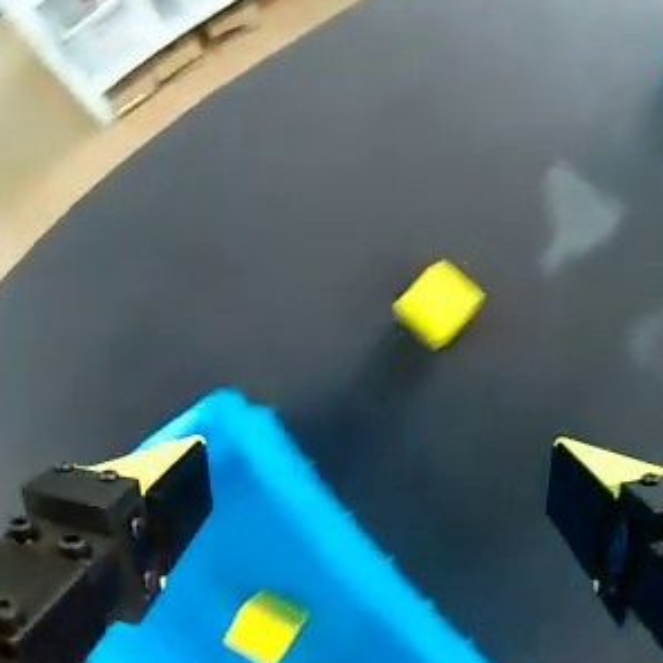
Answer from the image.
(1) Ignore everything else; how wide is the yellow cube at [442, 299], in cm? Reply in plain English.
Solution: That'd be about 4.0 centimeters.
